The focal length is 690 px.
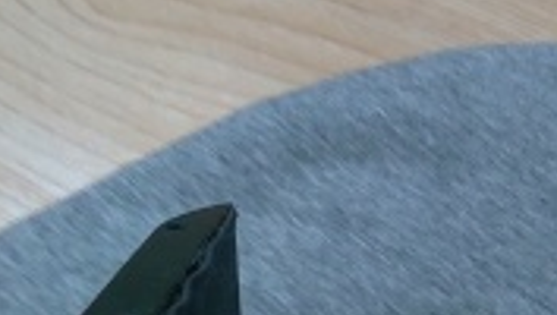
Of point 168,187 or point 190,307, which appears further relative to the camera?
point 168,187

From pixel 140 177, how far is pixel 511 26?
0.341 feet

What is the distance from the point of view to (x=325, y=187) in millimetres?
155

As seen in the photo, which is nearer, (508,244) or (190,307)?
(190,307)

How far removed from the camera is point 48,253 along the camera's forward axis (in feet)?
0.488

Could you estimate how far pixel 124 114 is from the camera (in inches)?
6.80

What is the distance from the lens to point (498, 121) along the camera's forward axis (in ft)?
0.519

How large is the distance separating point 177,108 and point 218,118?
1.0 cm

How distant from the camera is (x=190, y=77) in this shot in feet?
0.584

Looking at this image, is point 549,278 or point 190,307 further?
point 549,278

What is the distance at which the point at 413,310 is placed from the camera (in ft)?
0.452

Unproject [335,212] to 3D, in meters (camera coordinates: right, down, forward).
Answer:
(0.013, 0.012, 0.152)

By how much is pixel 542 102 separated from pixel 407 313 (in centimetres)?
6.3

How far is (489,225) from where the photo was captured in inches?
5.74

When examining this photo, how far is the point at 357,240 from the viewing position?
0.484 feet

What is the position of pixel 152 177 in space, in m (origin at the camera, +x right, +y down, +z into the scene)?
(-0.027, 0.005, 0.156)

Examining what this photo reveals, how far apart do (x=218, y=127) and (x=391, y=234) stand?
47mm

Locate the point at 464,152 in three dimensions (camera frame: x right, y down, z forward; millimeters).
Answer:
(44, -1, 156)

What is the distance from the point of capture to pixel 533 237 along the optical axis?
0.143 m

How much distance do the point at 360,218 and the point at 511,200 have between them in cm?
3.4
